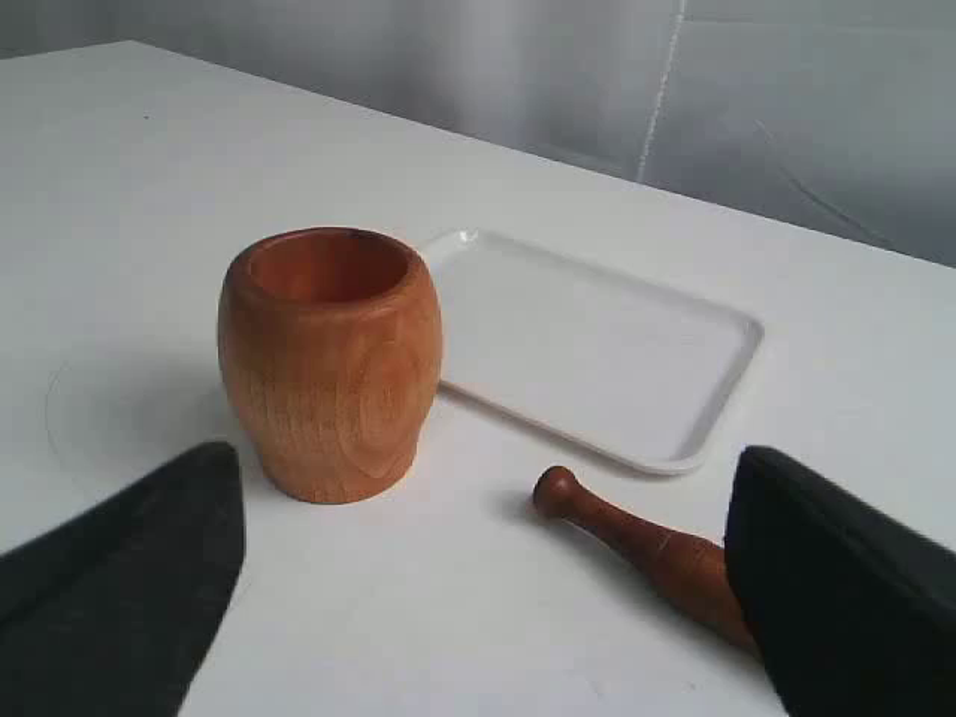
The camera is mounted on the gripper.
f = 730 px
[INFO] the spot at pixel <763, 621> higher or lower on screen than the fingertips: Lower
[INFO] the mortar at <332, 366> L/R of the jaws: Left
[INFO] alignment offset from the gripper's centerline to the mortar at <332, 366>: Left by 0.058 m, down by 0.044 m
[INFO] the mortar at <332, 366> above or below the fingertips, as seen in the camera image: Above
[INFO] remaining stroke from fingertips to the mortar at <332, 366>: 0.174 m
